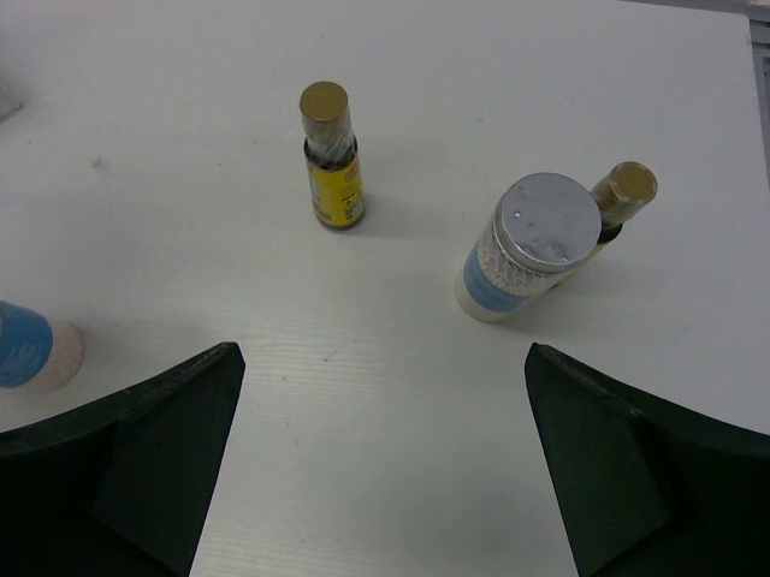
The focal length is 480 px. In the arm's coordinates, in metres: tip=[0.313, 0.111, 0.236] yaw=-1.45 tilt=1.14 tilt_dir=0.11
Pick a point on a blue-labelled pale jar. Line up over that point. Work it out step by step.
Blue-labelled pale jar: at (30, 349)
Where the gripper would land: (376, 396)
Offset right in the image ~ -0.236 m
Offset up in the image ~ 0.028 m
Image right, in the arm's axes = (cos(yaw), sin(yaw)) = (cos(-1.45), sin(-1.45)) = (0.121, -0.993)
Image up, in the arm's axes = (-sin(yaw), cos(yaw)) = (0.993, 0.121)
Move = offset right * image right + offset up * image up = -0.236 * (0.121, -0.993) + 0.028 * (0.993, 0.121) = (-0.001, 0.238) m
Target = tip + move = (0.313, 0.111) + (-0.001, 0.238) = (0.312, 0.349) m
Length of the move = sqrt((-0.001)**2 + 0.238**2) = 0.238 m
Lined up before moving (within 0.02 m)? 0.238 >= 0.02, so no
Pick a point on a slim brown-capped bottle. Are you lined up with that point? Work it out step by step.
Slim brown-capped bottle: at (331, 168)
Where the gripper would land: (376, 396)
Offset right in the image ~ -0.031 m
Offset up in the image ~ 0.142 m
Image right, in the arm's axes = (cos(yaw), sin(yaw)) = (cos(-1.45), sin(-1.45)) = (0.121, -0.993)
Image up, in the arm's axes = (-sin(yaw), cos(yaw)) = (0.993, 0.121)
Move = offset right * image right + offset up * image up = -0.031 * (0.121, -0.993) + 0.142 * (0.993, 0.121) = (0.137, 0.048) m
Target = tip + move = (0.313, 0.111) + (0.137, 0.048) = (0.450, 0.159) m
Length of the move = sqrt(0.137**2 + 0.048**2) = 0.145 m
Lined up (within 0.02 m)? 0.145 >= 0.02, so no
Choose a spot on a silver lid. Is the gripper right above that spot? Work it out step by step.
Silver lid: at (529, 247)
Where the gripper would land: (376, 396)
Offset right in the image ~ 0.082 m
Offset up in the image ~ 0.072 m
Image right, in the arm's axes = (cos(yaw), sin(yaw)) = (cos(-1.45), sin(-1.45)) = (0.121, -0.993)
Image up, in the arm's axes = (-sin(yaw), cos(yaw)) = (0.993, 0.121)
Move = offset right * image right + offset up * image up = 0.082 * (0.121, -0.993) + 0.072 * (0.993, 0.121) = (0.081, -0.073) m
Target = tip + move = (0.313, 0.111) + (0.081, -0.073) = (0.394, 0.038) m
Length of the move = sqrt(0.081**2 + (-0.073)**2) = 0.109 m
Lined up (within 0.02 m)? 0.109 >= 0.02, so no
